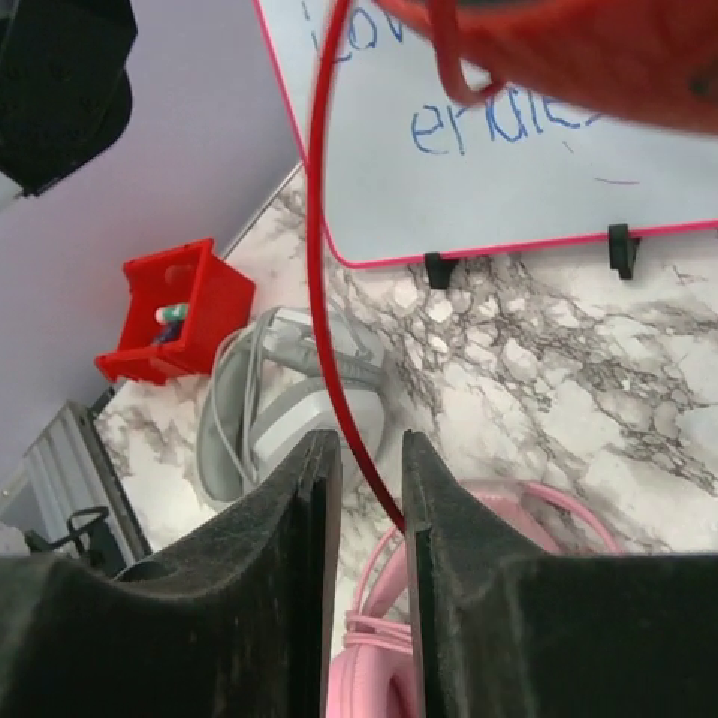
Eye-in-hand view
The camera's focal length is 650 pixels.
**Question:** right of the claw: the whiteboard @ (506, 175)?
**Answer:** Yes.

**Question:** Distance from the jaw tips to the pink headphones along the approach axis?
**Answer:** 25 mm.

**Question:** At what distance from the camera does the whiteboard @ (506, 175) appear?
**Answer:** 482 mm.

